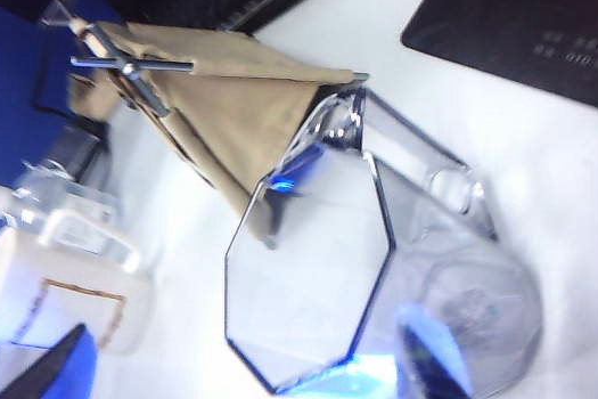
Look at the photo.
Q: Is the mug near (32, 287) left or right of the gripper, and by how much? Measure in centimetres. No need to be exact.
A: Measured left/right from the fingertips, the mug near (32, 287) sits 18 centimetres left.
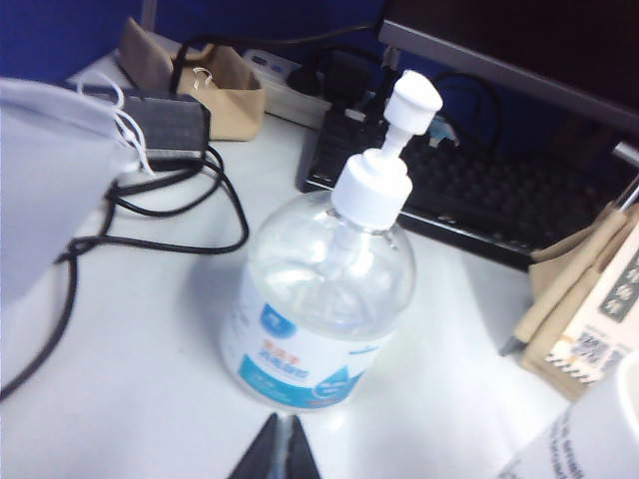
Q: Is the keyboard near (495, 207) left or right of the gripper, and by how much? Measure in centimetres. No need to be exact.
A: Measured left/right from the fingertips, the keyboard near (495, 207) sits 16 centimetres right.
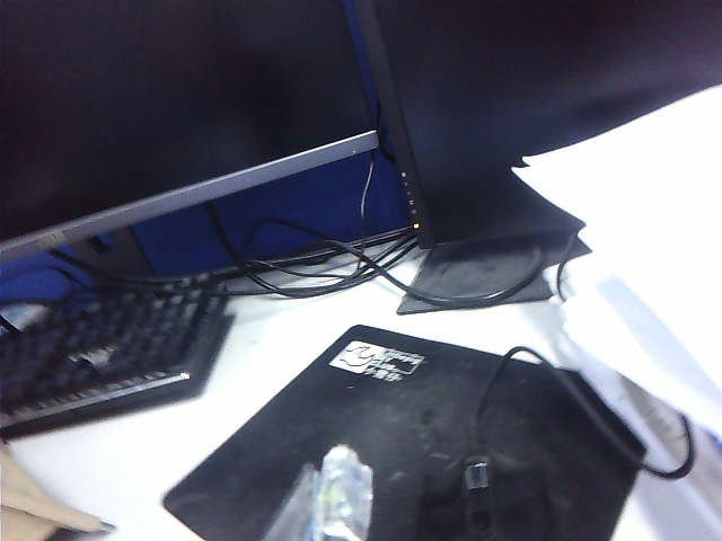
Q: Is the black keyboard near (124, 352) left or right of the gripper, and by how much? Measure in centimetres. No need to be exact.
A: Measured left/right from the fingertips, the black keyboard sits 20 centimetres left.
